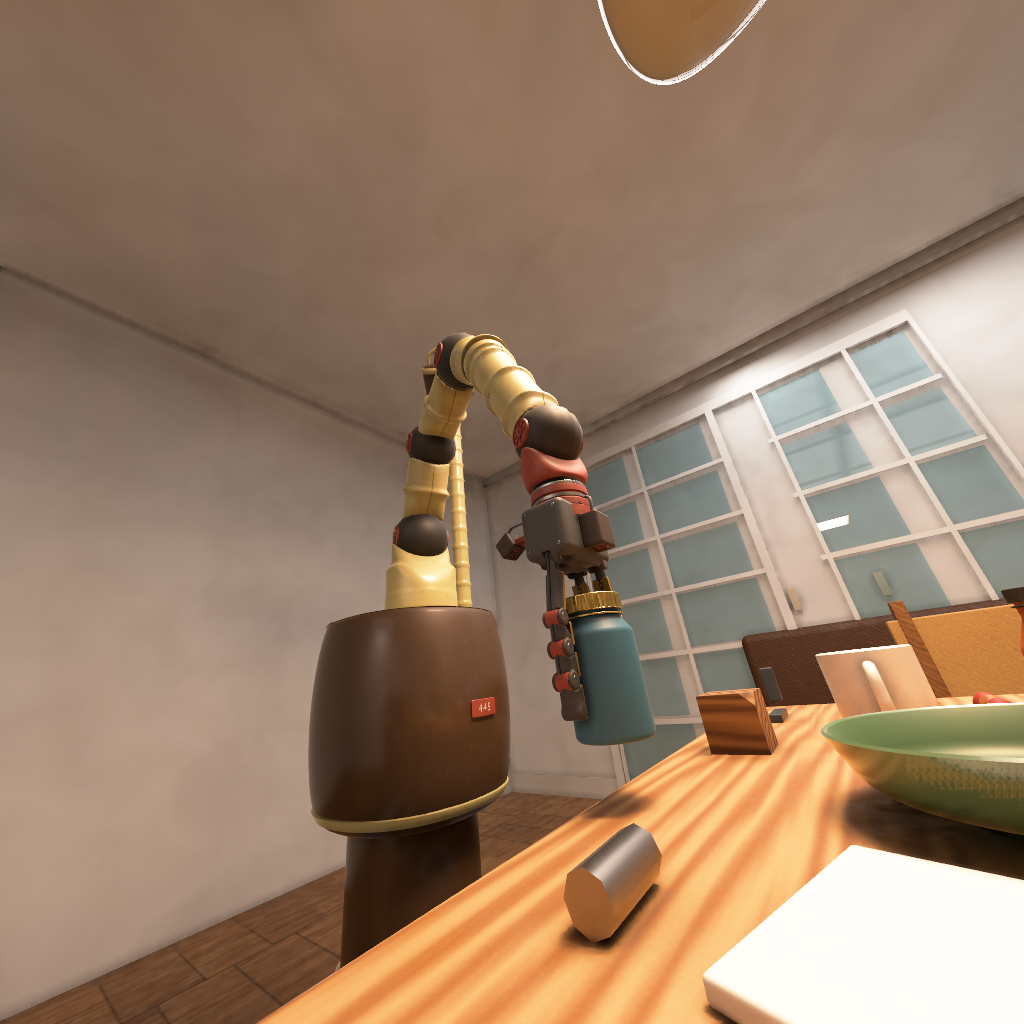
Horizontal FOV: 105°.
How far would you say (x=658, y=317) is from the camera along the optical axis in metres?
2.643

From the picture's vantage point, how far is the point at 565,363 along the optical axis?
2937 mm

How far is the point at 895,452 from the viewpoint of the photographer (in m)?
2.277

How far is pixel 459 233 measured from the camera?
6.614ft

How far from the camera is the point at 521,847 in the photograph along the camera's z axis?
7.055ft

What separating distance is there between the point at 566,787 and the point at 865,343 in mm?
3752

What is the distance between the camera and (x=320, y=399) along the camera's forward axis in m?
2.997

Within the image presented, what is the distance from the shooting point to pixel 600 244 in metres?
2.148

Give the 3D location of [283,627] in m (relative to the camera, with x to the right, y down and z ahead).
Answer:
(-1.390, 0.703, 2.351)

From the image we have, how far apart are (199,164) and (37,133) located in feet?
1.775

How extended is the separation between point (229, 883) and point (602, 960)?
2661mm

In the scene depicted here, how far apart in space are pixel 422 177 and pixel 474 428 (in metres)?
1.932

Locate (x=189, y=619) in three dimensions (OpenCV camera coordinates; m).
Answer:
(-1.687, 0.562, 2.022)

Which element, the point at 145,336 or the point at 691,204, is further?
the point at 145,336

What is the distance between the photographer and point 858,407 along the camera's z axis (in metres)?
2.401

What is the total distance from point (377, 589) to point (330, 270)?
2080 millimetres

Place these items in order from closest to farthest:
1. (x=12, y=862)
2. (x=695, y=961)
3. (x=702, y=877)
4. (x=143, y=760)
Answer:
(x=695, y=961) → (x=702, y=877) → (x=12, y=862) → (x=143, y=760)

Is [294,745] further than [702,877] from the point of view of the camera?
Yes

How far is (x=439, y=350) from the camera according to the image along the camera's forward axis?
2.466ft

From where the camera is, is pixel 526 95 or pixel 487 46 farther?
pixel 526 95

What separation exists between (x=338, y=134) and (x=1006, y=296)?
11.582ft

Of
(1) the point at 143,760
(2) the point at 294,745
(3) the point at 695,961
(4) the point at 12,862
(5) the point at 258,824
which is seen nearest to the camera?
(3) the point at 695,961

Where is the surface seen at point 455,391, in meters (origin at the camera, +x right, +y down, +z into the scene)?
(-0.118, -0.252, 0.808)
